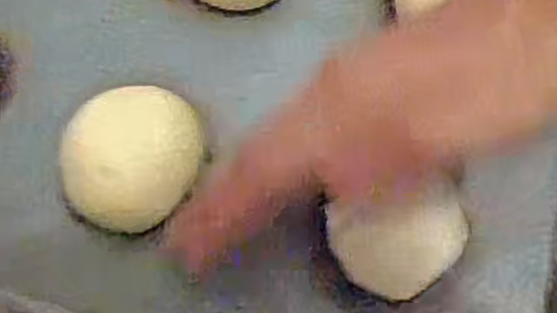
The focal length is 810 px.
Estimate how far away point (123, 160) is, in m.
0.345
